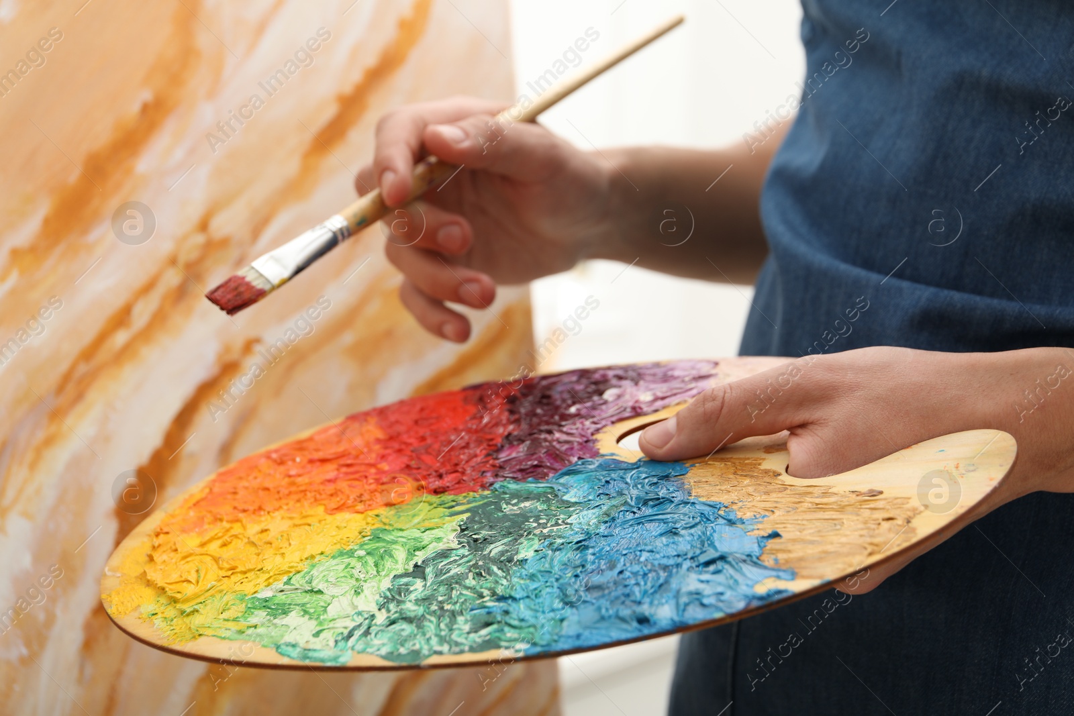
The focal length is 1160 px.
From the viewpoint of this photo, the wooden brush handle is 59.0 cm away.
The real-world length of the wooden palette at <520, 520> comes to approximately 32.5 cm.
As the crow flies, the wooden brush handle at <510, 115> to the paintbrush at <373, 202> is 9.0 cm.
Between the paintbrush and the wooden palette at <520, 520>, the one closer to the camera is the wooden palette.
